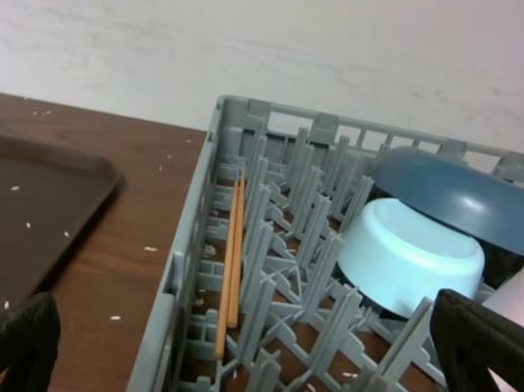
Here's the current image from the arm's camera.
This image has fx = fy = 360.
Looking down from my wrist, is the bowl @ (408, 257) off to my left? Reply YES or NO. NO.
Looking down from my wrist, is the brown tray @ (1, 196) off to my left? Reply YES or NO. YES.
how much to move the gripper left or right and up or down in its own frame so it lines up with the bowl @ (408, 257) 11.4 centimetres right / 7.9 centimetres down.
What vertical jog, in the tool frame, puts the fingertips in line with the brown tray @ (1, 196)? 8.7 centimetres down.
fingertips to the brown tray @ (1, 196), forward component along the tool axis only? ~25.6 centimetres.
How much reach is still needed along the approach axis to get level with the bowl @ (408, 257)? ~14.3 centimetres.
